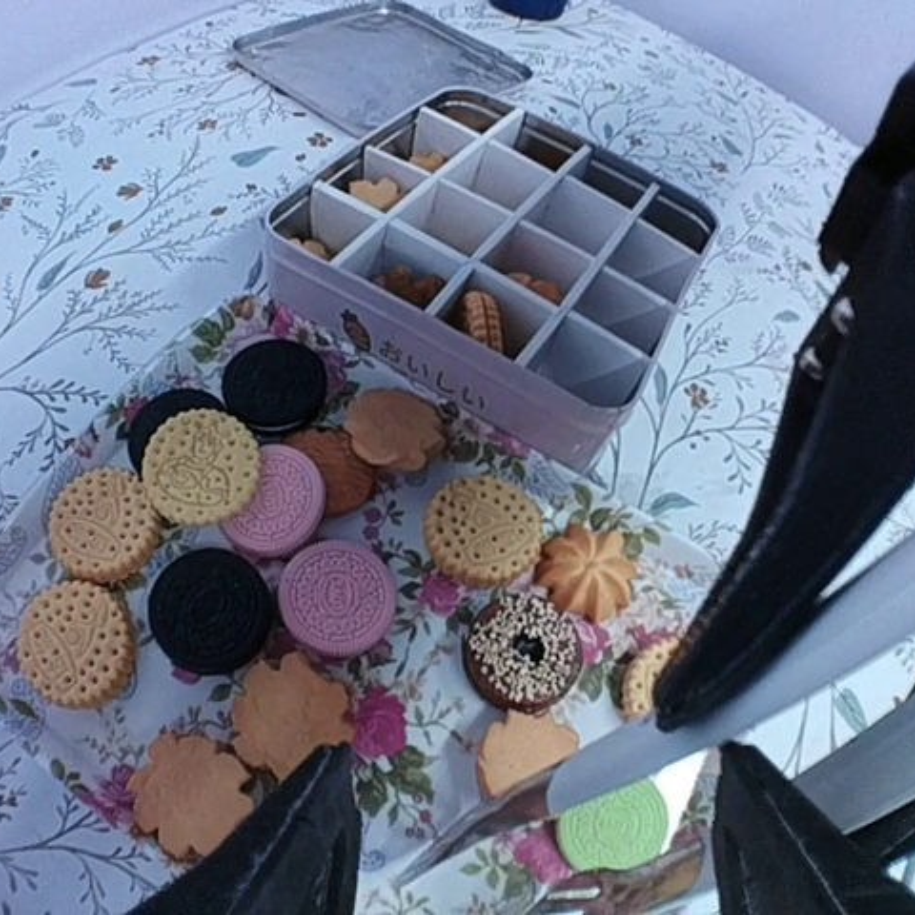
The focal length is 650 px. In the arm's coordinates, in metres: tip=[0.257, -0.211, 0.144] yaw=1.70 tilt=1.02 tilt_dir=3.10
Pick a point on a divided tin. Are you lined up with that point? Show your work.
Divided tin: pixel (528, 199)
Spot straight below the gripper: (433, 794)
Offset right in the picture ≈ 0.025 m
Offset up in the picture ≈ 0.285 m
Picture right, in the arm's axes = (cos(yaw), sin(yaw)) = (cos(1.70), sin(1.70)) = (-0.129, 0.992)
Picture up, in the arm's axes = (-sin(yaw), cos(yaw)) = (-0.992, -0.129)
Move = offset right * picture right + offset up * picture up = 0.025 * (-0.129, 0.992) + 0.285 * (-0.992, -0.129) = (-0.286, -0.012) m
Target = tip + move = (0.257, -0.211) + (-0.286, -0.012) = (-0.029, -0.223) m
Length of the move = sqrt((-0.286)^2 + (-0.012)^2) = 0.286 m
Lined up (within 0.02 m)? 0.286 >= 0.02, so no
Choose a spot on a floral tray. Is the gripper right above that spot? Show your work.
Floral tray: pixel (422, 723)
Spot straight below the gripper: (433, 794)
Offset right in the picture ≈ -0.005 m
Offset up in the picture ≈ 0.026 m
Picture right, in the arm's axes = (cos(yaw), sin(yaw)) = (cos(1.70), sin(1.70)) = (-0.129, 0.992)
Picture up, in the arm's axes = (-sin(yaw), cos(yaw)) = (-0.992, -0.129)
Move = offset right * picture right + offset up * picture up = -0.005 * (-0.129, 0.992) + 0.026 * (-0.992, -0.129) = (-0.025, -0.008) m
Target = tip + move = (0.257, -0.211) + (-0.025, -0.008) = (0.232, -0.219) m
Length of the move = sqrt((-0.025)^2 + (-0.008)^2) = 0.026 m
Lined up (within 0.02 m)? 0.026 >= 0.02, so no
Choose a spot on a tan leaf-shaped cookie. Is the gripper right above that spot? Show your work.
Tan leaf-shaped cookie: pixel (521, 744)
Spot straight below the gripper: (433, 794)
Offset right in the picture ≈ 0.029 m
Offset up in the picture ≈ 0.018 m
Picture right, in the arm's axes = (cos(yaw), sin(yaw)) = (cos(1.70), sin(1.70)) = (-0.129, 0.992)
Picture up, in the arm's axes = (-sin(yaw), cos(yaw)) = (-0.992, -0.129)
Move = offset right * picture right + offset up * picture up = 0.029 * (-0.129, 0.992) + 0.018 * (-0.992, -0.129) = (-0.022, 0.026) m
Target = tip + move = (0.257, -0.211) + (-0.022, 0.026) = (0.235, -0.185) m
Length of the move = sqrt((-0.022)^2 + 0.026^2) = 0.034 m
Lined up (within 0.02 m)? 0.034 >= 0.02, so no
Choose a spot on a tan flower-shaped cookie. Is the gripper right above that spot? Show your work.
Tan flower-shaped cookie: pixel (292, 710)
Spot straight below the gripper: (433, 794)
Offset right in the picture ≈ -0.050 m
Offset up in the picture ≈ 0.024 m
Picture right, in the arm's axes = (cos(yaw), sin(yaw)) = (cos(1.70), sin(1.70)) = (-0.129, 0.992)
Picture up, in the arm's axes = (-sin(yaw), cos(yaw)) = (-0.992, -0.129)
Move = offset right * picture right + offset up * picture up = -0.050 * (-0.129, 0.992) + 0.024 * (-0.992, -0.129) = (-0.017, -0.053) m
Target = tip + move = (0.257, -0.211) + (-0.017, -0.053) = (0.240, -0.264) m
Length of the move = sqrt((-0.017)^2 + (-0.053)^2) = 0.056 m
Lined up (within 0.02 m)? 0.056 >= 0.02, so no
